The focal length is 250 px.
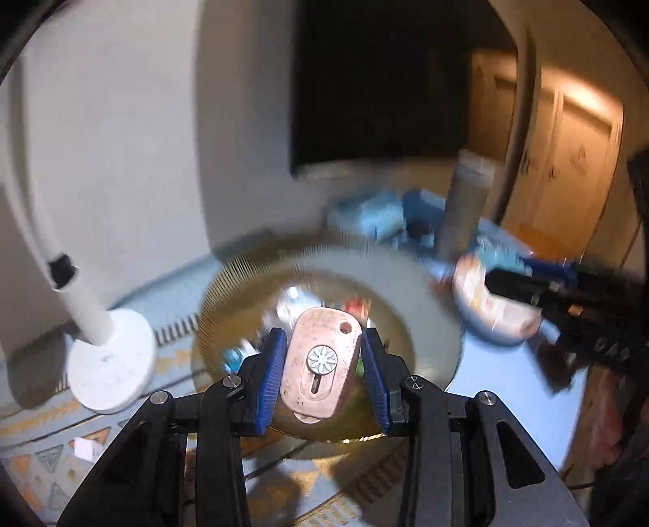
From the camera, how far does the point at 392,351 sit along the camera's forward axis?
0.28 m

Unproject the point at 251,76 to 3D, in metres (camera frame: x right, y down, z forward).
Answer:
(-0.093, -0.258, 0.248)

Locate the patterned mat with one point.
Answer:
(52, 465)

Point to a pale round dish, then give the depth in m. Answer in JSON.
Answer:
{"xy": [494, 312], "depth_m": 0.325}

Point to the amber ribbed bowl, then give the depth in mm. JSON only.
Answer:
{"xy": [252, 292], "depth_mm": 295}

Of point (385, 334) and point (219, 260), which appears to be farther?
point (219, 260)

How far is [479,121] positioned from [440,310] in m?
0.55

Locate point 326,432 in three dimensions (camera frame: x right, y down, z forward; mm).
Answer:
(3, 123, 161)

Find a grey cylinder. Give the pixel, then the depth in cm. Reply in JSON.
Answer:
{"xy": [466, 206], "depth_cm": 35.0}

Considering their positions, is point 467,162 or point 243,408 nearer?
point 243,408

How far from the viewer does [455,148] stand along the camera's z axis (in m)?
0.45

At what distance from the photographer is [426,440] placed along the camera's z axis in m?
0.05

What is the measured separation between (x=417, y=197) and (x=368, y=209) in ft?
0.52

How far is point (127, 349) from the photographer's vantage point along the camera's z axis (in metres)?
0.23

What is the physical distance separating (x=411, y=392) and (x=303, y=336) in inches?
2.42

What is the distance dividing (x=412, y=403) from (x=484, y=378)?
0.875 feet

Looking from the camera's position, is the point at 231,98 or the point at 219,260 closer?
the point at 231,98

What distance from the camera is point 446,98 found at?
34.4 cm

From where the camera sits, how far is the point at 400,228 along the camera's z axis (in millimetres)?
491

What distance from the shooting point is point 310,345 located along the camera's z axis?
0.12m

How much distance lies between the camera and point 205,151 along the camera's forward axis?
0.28m
